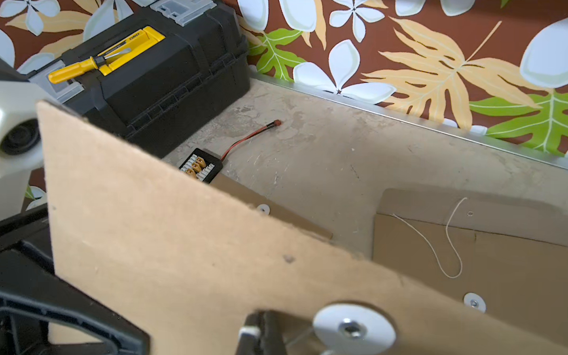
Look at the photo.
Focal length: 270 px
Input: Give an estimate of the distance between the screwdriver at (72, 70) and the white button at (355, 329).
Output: about 51.5 centimeters
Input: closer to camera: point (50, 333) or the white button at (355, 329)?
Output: the white button at (355, 329)
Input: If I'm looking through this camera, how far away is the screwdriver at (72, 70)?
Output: about 39.3 centimeters
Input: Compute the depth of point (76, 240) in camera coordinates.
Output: about 10.6 centimeters
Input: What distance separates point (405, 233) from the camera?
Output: about 41.7 centimeters
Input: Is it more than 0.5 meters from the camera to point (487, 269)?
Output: no
